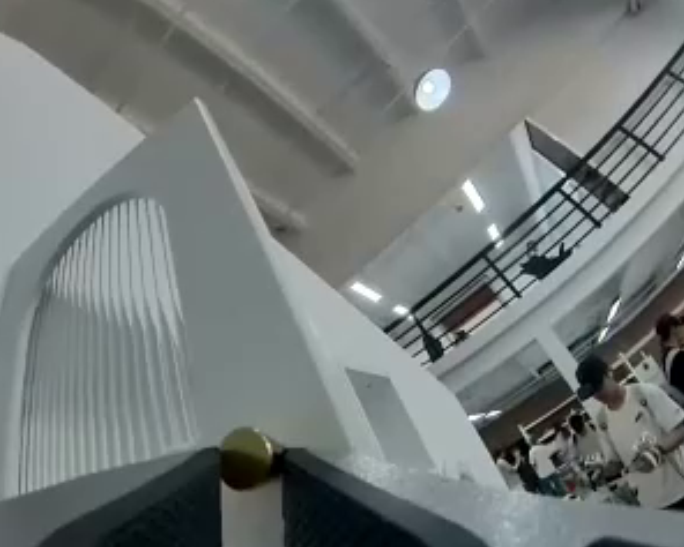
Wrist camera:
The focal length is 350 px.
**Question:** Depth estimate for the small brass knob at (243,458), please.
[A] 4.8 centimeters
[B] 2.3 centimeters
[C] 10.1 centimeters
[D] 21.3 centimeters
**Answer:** [C]

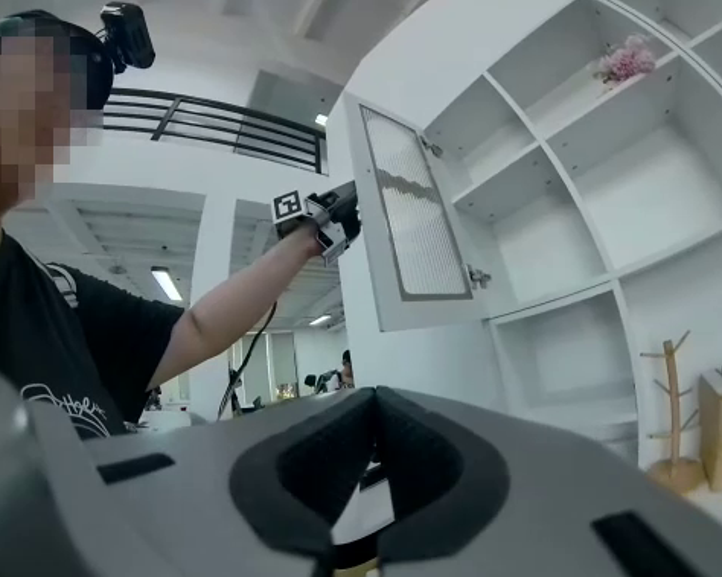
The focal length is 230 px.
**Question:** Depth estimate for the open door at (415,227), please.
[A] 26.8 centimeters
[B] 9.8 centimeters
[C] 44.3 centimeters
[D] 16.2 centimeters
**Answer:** [C]

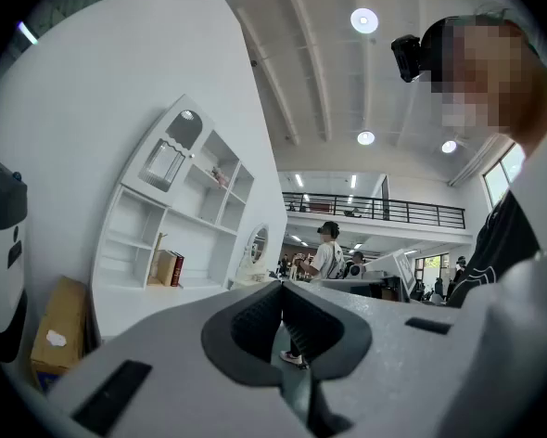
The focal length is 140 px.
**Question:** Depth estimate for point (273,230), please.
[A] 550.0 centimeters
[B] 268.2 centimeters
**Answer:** [B]

